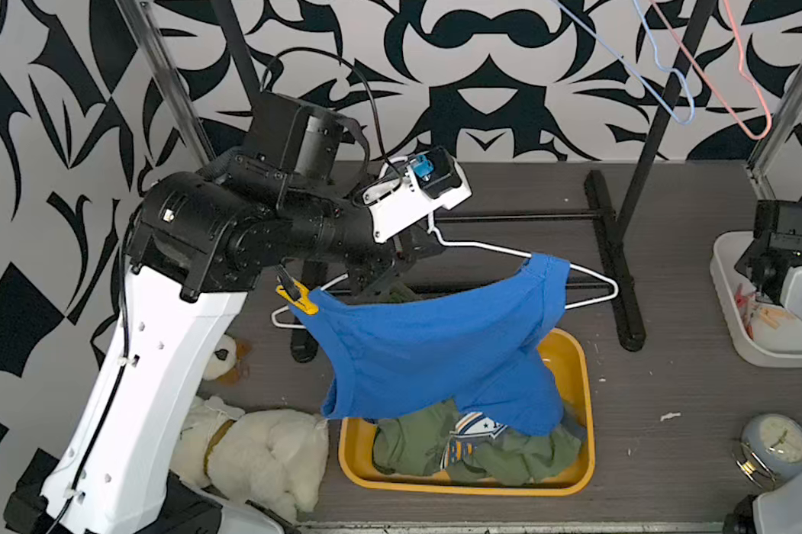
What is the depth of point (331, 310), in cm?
62.4
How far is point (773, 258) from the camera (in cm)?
69.9
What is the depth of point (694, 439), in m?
0.867
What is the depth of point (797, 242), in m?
0.731
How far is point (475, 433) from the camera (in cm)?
78.2
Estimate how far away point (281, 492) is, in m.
0.716
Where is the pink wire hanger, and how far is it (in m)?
(751, 82), 1.134 m
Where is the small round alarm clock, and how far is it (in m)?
(771, 445), 0.819 m
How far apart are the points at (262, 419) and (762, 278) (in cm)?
67.3
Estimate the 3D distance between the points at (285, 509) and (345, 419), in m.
0.132
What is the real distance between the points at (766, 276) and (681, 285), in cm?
34.8
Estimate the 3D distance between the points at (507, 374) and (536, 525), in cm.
22.3
